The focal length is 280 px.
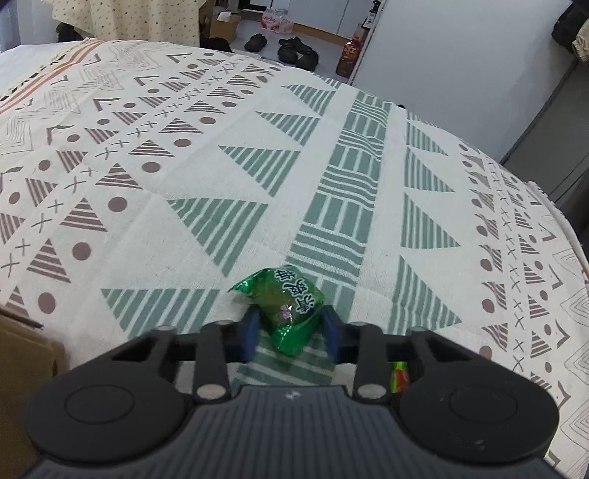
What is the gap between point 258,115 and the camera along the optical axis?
0.276m

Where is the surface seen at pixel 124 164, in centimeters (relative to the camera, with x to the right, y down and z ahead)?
(-14.6, -7.0, 19.9)

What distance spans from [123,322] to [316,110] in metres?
0.299

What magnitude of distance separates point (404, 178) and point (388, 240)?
92 millimetres

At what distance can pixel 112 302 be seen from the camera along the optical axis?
0.138 meters

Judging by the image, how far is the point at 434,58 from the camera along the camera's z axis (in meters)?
0.901

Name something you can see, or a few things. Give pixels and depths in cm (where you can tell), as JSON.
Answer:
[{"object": "patterned cloth", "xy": [258, 177], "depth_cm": 22.3}, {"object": "cardboard box", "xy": [22, 361]}, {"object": "dark green snack packet", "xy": [285, 306], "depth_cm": 13.3}]

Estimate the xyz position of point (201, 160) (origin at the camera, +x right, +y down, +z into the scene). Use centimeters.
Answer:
(-7.8, -7.3, 21.9)

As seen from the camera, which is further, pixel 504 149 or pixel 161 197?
pixel 504 149

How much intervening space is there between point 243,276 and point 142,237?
0.076m

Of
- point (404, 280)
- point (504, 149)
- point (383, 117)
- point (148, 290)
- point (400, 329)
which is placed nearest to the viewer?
point (148, 290)

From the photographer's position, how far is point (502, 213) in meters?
0.280

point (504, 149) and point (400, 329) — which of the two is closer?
point (400, 329)

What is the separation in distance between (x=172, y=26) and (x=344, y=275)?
77.5 cm

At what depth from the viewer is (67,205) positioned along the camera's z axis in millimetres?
164

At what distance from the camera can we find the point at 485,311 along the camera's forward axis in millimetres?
195

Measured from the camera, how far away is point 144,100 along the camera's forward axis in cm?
26.6

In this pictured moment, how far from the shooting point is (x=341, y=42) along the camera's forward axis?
1.841 metres
